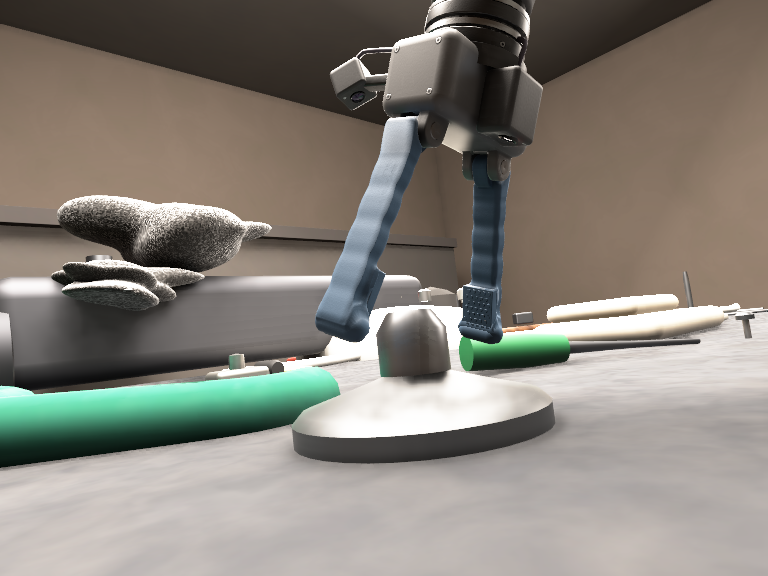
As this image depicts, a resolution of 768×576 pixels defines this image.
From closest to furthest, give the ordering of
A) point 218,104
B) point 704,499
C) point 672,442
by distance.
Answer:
point 704,499 < point 672,442 < point 218,104

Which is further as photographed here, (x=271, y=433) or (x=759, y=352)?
(x=759, y=352)

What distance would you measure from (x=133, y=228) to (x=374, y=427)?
3.648 ft

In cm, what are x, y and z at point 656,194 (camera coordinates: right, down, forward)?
(184.2, -63.2, 337.5)

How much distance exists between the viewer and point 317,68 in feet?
11.094

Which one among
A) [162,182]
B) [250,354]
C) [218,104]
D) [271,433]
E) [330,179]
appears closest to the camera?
[271,433]

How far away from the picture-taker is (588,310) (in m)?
0.946

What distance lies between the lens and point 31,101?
265.7 centimetres

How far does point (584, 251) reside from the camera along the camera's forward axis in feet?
12.322

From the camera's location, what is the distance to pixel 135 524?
0.184 metres

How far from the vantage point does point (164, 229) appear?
107.7 cm

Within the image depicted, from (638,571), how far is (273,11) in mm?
3161

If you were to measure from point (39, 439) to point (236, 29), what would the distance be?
10.057 ft

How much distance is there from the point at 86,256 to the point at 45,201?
0.639 meters

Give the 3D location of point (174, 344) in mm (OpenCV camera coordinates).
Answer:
(-457, 123, 1089)

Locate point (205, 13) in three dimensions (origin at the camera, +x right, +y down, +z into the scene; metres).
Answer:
(-0.970, -1.492, 2.714)

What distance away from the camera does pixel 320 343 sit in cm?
134.9

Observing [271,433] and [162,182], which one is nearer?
[271,433]

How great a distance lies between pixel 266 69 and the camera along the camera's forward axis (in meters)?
3.324

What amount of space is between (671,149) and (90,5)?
3.525 m

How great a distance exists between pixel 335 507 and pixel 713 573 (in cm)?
11.4

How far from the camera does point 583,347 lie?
0.630m

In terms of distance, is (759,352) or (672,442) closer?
(672,442)
